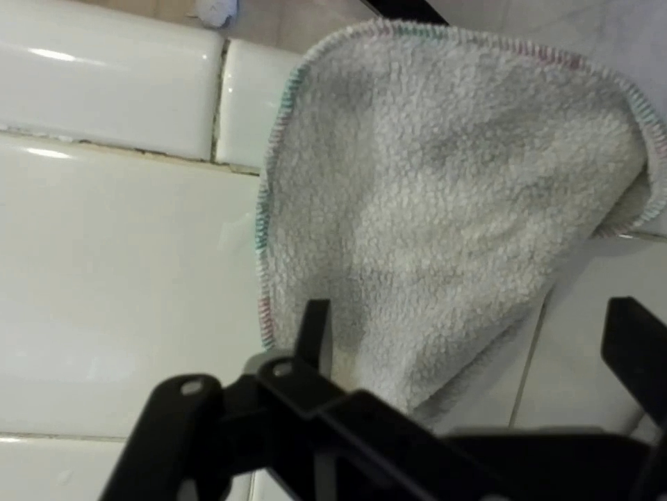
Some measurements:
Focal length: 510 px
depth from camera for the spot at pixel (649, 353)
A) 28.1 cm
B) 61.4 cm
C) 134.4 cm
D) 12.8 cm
D)
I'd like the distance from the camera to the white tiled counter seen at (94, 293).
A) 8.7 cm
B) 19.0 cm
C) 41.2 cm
B)
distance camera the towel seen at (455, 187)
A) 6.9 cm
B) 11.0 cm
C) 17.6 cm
C)
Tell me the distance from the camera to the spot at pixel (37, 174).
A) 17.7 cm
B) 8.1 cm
A)
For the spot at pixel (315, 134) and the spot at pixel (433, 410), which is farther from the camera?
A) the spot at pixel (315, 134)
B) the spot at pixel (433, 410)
B)
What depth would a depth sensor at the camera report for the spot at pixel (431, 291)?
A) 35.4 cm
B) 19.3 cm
B)
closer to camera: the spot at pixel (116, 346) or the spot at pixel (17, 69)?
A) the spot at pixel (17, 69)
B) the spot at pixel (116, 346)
A)
